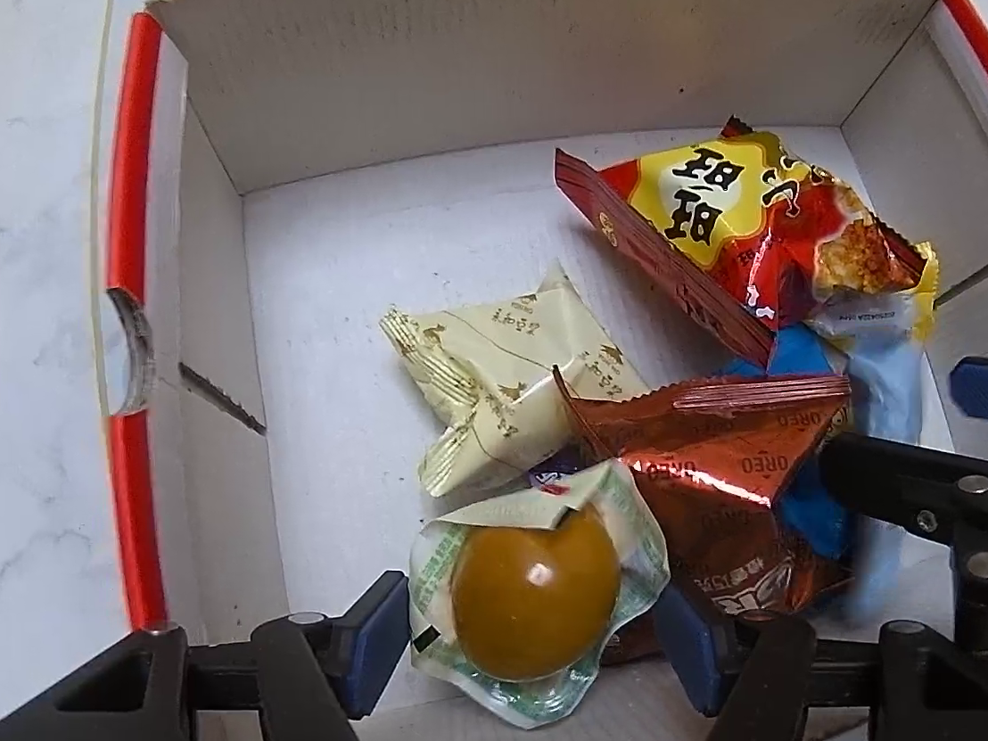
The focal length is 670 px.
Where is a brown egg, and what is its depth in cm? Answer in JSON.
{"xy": [533, 594], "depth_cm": 13.6}
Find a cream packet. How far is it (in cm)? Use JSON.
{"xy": [484, 360], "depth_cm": 19.6}
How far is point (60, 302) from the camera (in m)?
0.23
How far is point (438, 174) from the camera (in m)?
0.25
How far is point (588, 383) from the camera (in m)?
0.19
